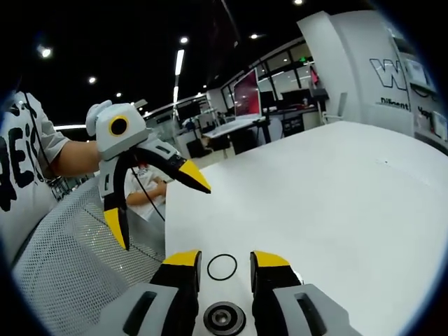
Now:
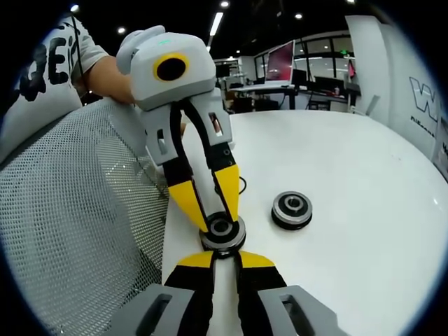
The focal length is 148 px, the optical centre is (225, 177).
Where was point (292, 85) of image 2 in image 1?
[263, 115]
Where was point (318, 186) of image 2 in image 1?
[309, 244]
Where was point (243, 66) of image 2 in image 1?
[212, 101]
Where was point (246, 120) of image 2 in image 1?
[224, 171]
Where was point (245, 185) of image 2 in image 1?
[236, 265]
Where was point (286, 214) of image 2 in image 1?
hidden
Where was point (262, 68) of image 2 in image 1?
[230, 98]
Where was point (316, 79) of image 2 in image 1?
[283, 96]
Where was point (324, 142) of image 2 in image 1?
[308, 180]
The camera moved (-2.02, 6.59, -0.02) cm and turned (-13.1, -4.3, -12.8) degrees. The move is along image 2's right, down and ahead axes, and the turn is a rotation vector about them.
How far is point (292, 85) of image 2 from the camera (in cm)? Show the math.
Match in image 1: (263, 115)
Lens distortion: too large to triangulate
Estimated depth ≈ 51.0 cm
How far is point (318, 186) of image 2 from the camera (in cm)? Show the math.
Match in image 1: (309, 244)
Lens distortion: too large to triangulate
Estimated depth ≈ 17.7 cm
